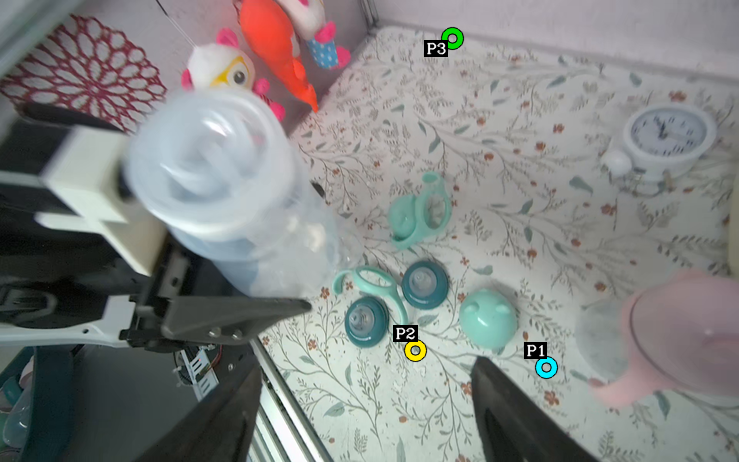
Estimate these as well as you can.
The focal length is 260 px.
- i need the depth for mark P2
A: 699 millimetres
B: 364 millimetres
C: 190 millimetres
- B: 364 millimetres
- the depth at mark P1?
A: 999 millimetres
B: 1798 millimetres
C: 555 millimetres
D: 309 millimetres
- D: 309 millimetres
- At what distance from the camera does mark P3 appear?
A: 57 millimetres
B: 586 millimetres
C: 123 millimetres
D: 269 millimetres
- B: 586 millimetres
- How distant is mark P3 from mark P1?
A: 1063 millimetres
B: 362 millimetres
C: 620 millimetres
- C: 620 millimetres
